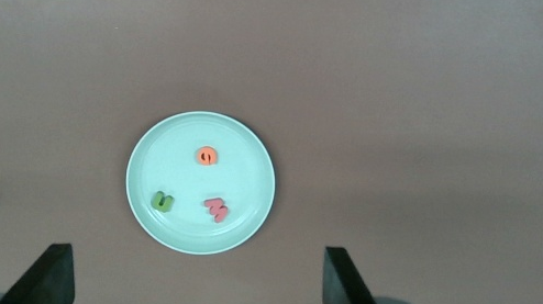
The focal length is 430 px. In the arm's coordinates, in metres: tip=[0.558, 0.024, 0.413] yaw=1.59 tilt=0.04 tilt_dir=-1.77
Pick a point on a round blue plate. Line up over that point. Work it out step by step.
Round blue plate: pixel (165, 165)
Spot straight below the gripper: (232, 113)
Gap right in the picture ≈ -0.093 m
Gap up in the picture ≈ -0.071 m
Picture right, in the arm's axes = (cos(yaw), sin(yaw)) = (cos(1.59), sin(1.59)) = (-0.019, 1.000)
Picture up, in the arm's axes = (-sin(yaw), cos(yaw)) = (-1.000, -0.019)
Move = gap right × picture right + gap up × picture up = -0.093 × (-0.019, 1.000) + (-0.071) × (-1.000, -0.019) = (0.073, -0.092) m
Target = tip + move = (0.558, 0.024) + (0.073, -0.092) = (0.631, -0.068) m
Distance to move = √(0.073² + (-0.092)²) = 0.117 m
Lined up to begin with (within 0.02 m)? 0.117 ≥ 0.02, so no
